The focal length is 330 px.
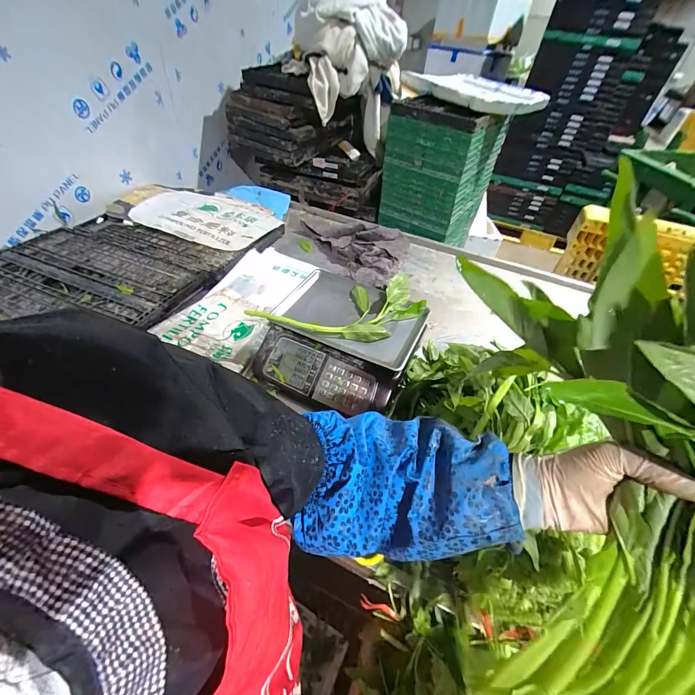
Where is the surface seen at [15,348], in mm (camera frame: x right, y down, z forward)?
(-150, 1, 151)

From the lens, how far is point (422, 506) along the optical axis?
29.5cm

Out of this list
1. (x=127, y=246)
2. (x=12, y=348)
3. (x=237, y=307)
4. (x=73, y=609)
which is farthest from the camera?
(x=127, y=246)

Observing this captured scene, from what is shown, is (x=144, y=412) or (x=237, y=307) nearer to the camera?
(x=144, y=412)

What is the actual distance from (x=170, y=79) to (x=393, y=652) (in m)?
1.872

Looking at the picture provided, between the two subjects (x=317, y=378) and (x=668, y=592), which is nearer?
(x=668, y=592)

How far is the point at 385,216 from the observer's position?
6.389 ft

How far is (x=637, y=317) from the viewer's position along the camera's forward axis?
21.7cm

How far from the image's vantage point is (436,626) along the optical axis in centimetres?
50.5

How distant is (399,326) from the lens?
0.822 m

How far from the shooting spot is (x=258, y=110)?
155.2 cm

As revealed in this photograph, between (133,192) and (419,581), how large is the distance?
5.328 ft

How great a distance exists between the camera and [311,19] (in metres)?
1.335

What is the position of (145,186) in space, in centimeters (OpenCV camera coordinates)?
(-85.3, -68.1, 140.6)

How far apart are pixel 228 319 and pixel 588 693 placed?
0.936 metres

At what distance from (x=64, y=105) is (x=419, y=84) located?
158.2cm

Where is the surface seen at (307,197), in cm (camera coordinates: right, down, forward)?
(-24.1, -90.3, 200.2)

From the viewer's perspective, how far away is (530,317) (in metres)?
0.271

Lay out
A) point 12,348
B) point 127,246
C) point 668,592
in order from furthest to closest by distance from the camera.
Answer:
point 127,246 > point 668,592 > point 12,348

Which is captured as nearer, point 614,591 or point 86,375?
point 86,375

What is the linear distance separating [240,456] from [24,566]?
0.337 feet

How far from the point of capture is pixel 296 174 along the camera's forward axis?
1.871 metres

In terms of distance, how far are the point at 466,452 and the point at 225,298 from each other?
872 millimetres
